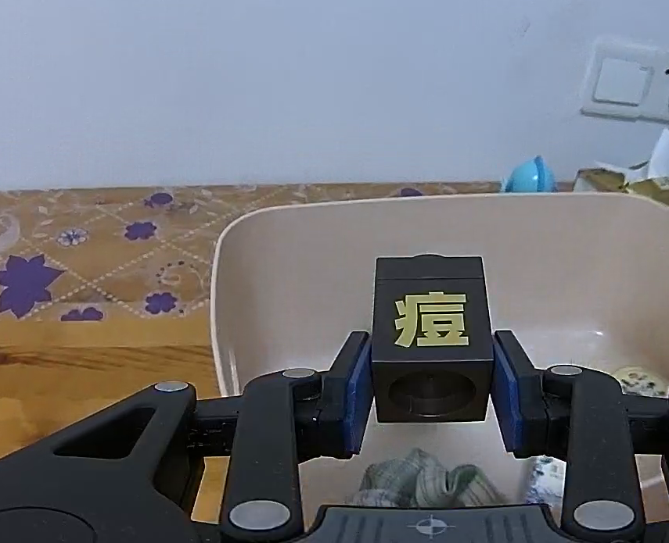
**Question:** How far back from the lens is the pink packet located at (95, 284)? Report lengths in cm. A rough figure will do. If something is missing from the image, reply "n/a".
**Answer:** n/a

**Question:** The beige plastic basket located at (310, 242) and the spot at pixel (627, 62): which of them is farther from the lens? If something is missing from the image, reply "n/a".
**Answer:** the spot at pixel (627, 62)

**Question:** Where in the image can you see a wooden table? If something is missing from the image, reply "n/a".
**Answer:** (5, 383)

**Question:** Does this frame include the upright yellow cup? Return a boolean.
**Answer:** false

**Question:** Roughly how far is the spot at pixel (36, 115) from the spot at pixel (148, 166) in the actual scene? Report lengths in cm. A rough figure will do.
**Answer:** 13 centimeters

